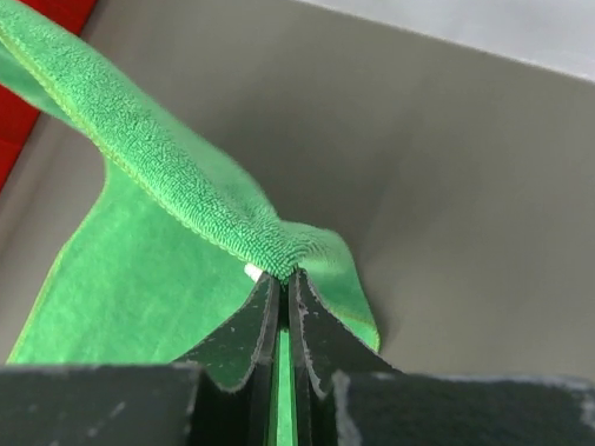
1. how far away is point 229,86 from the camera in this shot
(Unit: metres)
0.383
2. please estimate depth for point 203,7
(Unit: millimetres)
415
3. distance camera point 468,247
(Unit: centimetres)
27.9
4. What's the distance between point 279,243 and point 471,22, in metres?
0.222
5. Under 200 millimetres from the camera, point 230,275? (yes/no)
no
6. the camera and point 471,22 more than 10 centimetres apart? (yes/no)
yes
